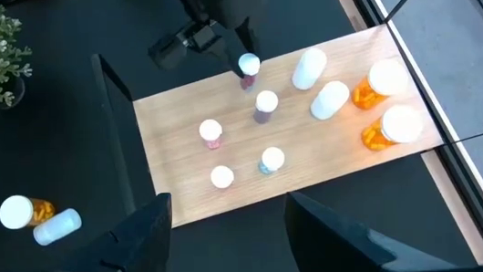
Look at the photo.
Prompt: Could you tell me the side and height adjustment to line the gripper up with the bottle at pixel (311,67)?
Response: right: 12.2cm, up: 3.2cm

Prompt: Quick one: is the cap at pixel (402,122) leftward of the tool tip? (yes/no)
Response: no

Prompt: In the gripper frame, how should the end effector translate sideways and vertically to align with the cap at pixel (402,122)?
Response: right: 21.9cm, down: 2.7cm

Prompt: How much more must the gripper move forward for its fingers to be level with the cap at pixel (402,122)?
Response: 24.3cm

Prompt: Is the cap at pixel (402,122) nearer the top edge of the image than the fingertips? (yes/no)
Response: yes

